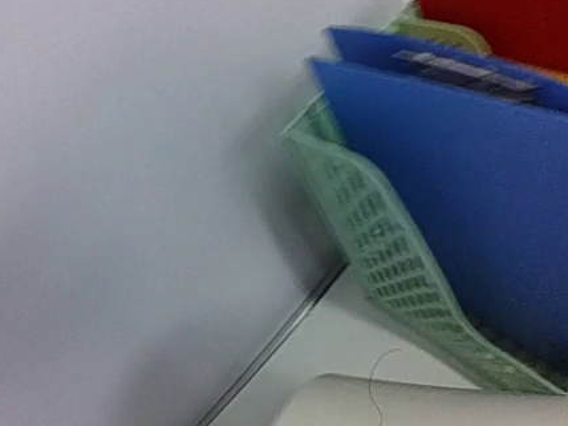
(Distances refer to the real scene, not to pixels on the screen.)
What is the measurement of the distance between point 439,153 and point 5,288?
33.3cm

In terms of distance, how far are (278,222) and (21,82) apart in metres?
0.304

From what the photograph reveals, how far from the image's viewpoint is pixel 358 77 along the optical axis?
274mm

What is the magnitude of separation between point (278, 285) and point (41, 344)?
11.01 inches

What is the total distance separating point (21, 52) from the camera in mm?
259

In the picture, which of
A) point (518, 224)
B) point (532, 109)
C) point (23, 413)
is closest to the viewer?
point (532, 109)

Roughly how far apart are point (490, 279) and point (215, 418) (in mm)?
354

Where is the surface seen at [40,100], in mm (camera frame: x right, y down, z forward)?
(-170, -82, 280)

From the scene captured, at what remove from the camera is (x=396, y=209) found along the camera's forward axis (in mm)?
302

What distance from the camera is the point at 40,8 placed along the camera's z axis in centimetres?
25.7

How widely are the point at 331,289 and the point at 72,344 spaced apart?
1.039 ft

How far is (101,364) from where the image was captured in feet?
1.291

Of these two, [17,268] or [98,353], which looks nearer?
[17,268]

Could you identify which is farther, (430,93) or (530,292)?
(530,292)

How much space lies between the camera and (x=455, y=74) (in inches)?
9.84

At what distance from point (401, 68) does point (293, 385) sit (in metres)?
0.369

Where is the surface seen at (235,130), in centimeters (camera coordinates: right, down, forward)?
(-4.4, -7.6, 41.3)

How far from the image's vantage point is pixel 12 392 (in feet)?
1.091

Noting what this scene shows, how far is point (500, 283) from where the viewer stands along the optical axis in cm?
34.9

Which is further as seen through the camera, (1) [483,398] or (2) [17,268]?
(2) [17,268]

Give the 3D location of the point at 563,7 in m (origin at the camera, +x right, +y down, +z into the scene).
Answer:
(0.215, -0.154, 0.276)

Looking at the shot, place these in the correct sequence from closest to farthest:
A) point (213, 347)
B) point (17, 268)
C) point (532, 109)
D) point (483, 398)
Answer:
1. point (532, 109)
2. point (483, 398)
3. point (17, 268)
4. point (213, 347)

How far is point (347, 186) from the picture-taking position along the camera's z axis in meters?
0.327
